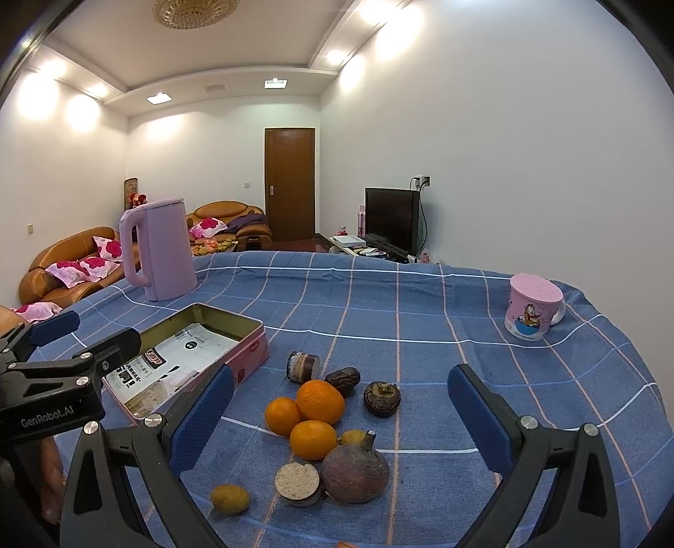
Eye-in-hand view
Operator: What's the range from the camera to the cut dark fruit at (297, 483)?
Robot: approximately 0.140m
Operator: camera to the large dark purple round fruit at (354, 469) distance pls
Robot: approximately 0.138m
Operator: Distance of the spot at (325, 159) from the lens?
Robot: approximately 3.780m
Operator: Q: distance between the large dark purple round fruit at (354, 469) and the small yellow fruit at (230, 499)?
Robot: approximately 0.096m
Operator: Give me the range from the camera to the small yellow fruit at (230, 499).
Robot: approximately 0.129m
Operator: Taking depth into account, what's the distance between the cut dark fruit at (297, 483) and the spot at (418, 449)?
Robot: approximately 0.110m
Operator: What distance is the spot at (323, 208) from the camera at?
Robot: approximately 4.195m
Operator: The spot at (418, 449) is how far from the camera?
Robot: approximately 0.189m
